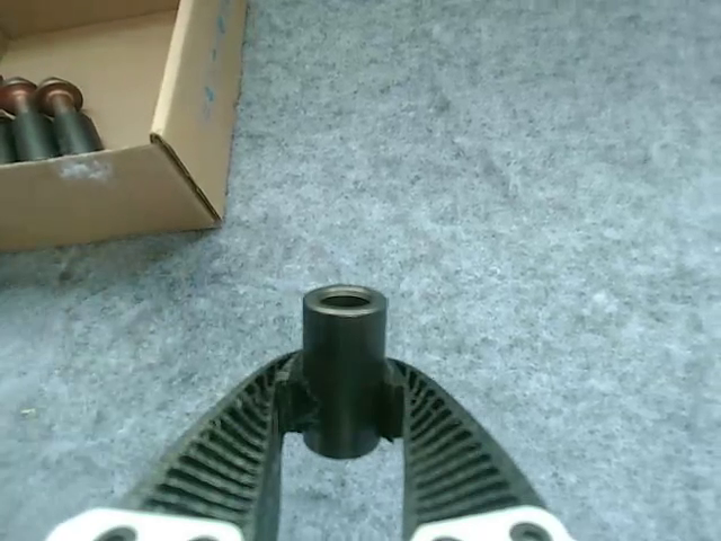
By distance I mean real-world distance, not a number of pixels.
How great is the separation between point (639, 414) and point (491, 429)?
4.5cm

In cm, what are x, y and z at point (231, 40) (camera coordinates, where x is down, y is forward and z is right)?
(-10.9, 24.0, -6.6)

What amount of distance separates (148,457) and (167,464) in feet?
0.348

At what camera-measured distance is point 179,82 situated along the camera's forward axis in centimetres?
19.0

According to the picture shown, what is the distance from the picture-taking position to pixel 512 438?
16.0cm

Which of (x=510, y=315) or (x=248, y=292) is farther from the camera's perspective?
(x=248, y=292)

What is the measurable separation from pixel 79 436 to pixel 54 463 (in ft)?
0.038

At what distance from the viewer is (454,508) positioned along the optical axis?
0.261 feet

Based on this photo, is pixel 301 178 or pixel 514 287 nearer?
pixel 514 287

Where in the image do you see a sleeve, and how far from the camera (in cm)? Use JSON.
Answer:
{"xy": [344, 339], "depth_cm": 10.4}

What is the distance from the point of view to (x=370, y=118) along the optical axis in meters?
0.230

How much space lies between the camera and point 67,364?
0.196 m

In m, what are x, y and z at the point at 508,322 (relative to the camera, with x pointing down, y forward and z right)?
(0.018, 0.177, 0.047)

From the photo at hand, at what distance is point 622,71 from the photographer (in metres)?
0.221

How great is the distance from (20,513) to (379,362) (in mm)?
151

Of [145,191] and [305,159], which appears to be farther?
[305,159]

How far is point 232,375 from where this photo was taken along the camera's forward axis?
0.184 metres

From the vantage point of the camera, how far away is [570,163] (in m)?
0.203
